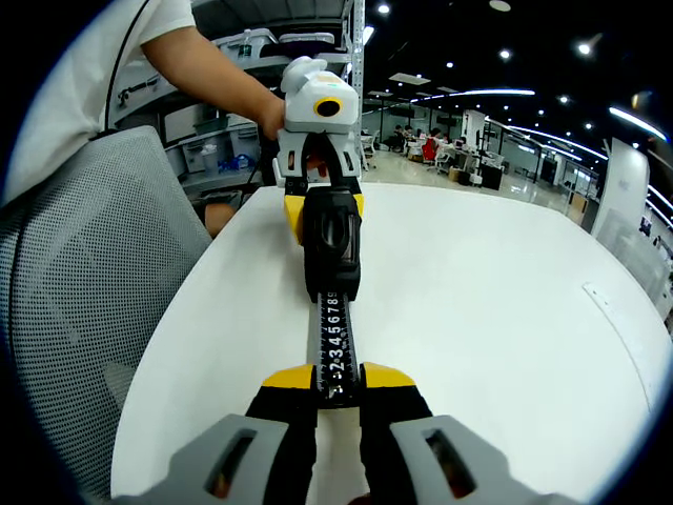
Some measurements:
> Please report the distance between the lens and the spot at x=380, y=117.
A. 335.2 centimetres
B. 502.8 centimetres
B. 502.8 centimetres
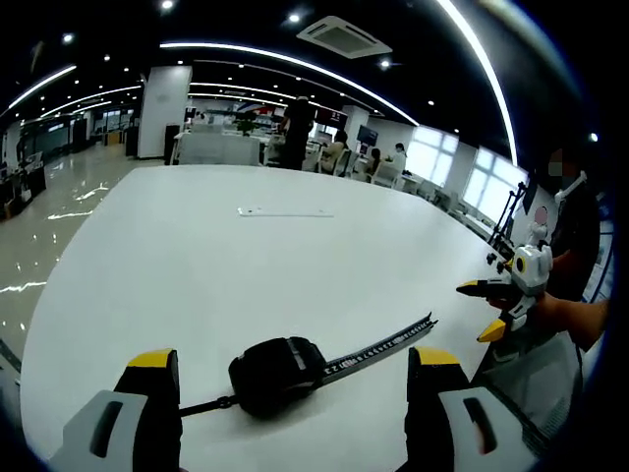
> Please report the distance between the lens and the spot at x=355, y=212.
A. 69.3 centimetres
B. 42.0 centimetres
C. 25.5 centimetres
A. 69.3 centimetres
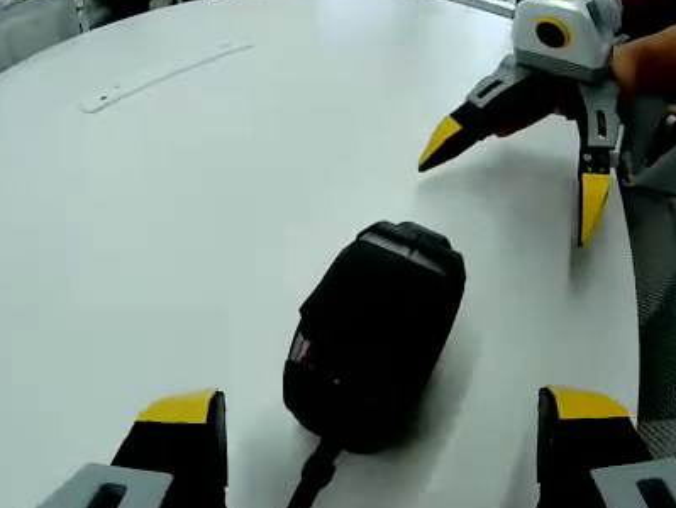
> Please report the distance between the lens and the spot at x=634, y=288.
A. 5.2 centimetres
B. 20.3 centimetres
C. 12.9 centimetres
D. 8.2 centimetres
B. 20.3 centimetres
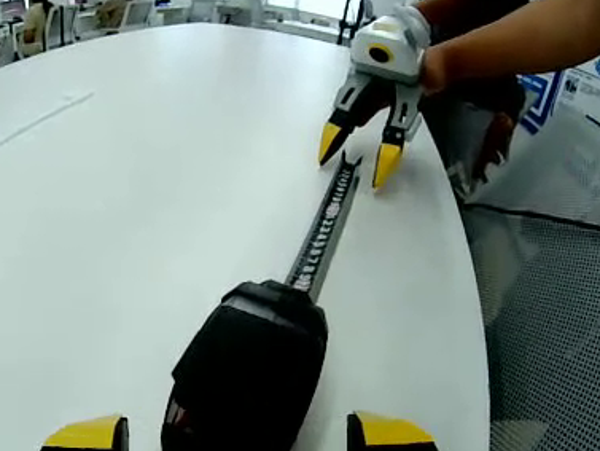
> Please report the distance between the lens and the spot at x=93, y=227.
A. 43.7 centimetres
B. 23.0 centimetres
B. 23.0 centimetres
